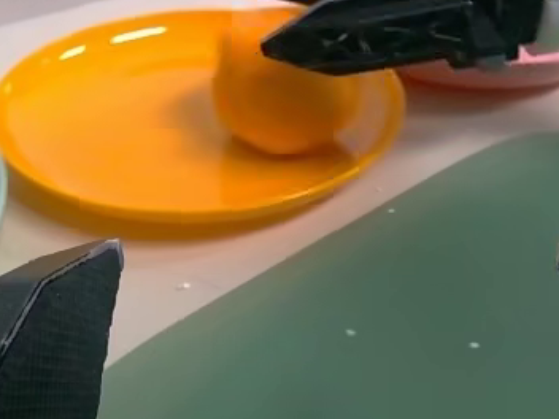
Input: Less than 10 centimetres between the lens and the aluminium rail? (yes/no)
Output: No aluminium rail in view, so I can't say.
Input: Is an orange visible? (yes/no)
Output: Yes
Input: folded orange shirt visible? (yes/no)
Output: No
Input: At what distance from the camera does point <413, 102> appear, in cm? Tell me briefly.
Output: About 34.0 centimetres from the camera.
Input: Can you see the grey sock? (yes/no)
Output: No
